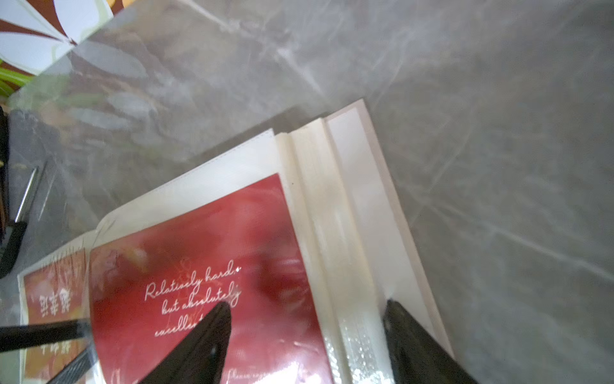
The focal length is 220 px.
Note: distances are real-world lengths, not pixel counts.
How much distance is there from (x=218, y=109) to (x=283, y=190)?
8.5 centimetres

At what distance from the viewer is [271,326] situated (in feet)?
0.343

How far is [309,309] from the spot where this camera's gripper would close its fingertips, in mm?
5

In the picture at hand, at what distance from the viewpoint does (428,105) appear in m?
0.101

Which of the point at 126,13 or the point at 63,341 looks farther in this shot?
the point at 126,13

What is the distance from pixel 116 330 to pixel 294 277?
118 mm

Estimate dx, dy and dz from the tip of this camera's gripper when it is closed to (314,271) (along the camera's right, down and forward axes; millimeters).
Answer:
(4, -16, 6)

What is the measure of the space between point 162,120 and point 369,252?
0.184 meters

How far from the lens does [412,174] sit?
0.331 feet

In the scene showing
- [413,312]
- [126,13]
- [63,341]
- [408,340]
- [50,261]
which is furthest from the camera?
[126,13]

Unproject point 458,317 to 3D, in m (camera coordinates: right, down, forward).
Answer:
(0.064, 0.049, 0.090)

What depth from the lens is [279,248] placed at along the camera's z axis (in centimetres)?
10.6

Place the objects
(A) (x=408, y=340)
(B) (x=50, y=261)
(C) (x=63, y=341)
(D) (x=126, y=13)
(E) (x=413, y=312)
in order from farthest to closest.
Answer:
(D) (x=126, y=13) > (B) (x=50, y=261) > (C) (x=63, y=341) > (E) (x=413, y=312) > (A) (x=408, y=340)

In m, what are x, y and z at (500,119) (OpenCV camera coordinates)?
(0.082, -0.028, 0.090)

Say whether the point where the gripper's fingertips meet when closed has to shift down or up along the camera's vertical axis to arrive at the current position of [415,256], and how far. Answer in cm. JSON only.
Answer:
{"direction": "up", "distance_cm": 2.3}

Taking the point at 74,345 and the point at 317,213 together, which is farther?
the point at 74,345

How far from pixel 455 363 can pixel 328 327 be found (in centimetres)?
5.0

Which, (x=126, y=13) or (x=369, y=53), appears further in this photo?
(x=126, y=13)

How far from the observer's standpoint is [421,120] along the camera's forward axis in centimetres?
10.1

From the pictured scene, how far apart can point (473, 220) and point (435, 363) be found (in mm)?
56

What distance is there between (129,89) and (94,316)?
17.7 cm

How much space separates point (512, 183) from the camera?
0.284 ft

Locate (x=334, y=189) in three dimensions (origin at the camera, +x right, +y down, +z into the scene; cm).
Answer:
(1.4, -0.1, 10.7)

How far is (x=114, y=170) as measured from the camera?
198 millimetres

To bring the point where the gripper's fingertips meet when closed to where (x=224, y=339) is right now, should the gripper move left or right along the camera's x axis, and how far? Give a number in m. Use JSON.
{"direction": "left", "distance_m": 0.035}

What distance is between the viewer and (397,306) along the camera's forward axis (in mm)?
88

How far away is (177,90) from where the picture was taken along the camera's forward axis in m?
0.172
